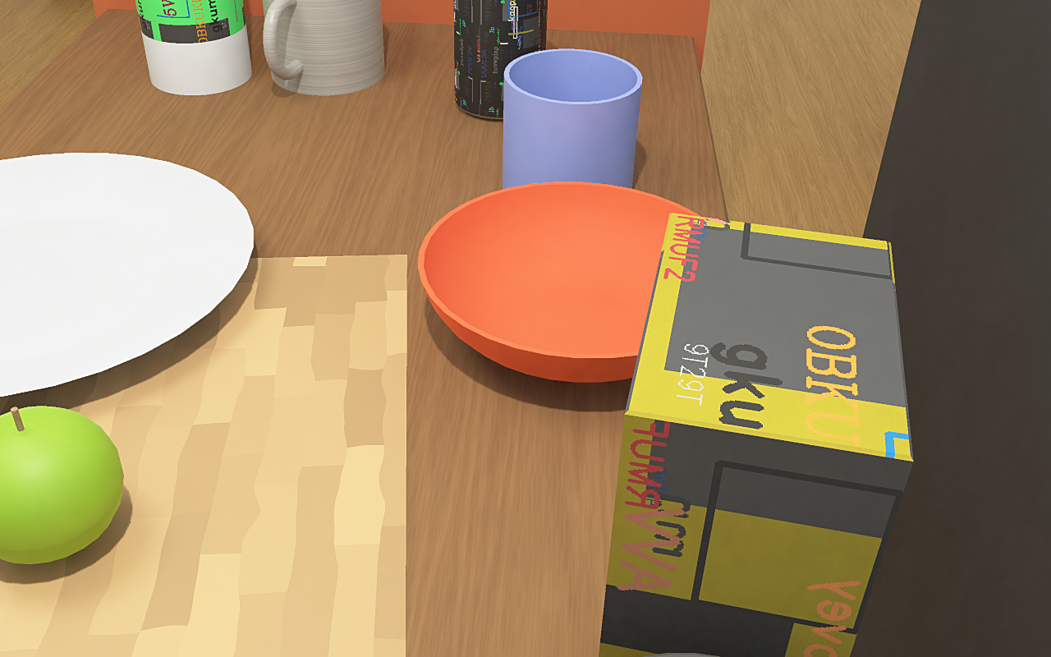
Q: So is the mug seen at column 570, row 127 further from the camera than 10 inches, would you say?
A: yes
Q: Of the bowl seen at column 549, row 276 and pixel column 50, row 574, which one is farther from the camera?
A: bowl seen at column 549, row 276
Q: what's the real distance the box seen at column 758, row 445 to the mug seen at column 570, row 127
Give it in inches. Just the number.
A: 16
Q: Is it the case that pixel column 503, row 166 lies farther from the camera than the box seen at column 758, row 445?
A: yes
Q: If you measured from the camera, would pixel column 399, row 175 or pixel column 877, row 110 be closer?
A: pixel column 399, row 175
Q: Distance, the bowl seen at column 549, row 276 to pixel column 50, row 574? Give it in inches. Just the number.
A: 12
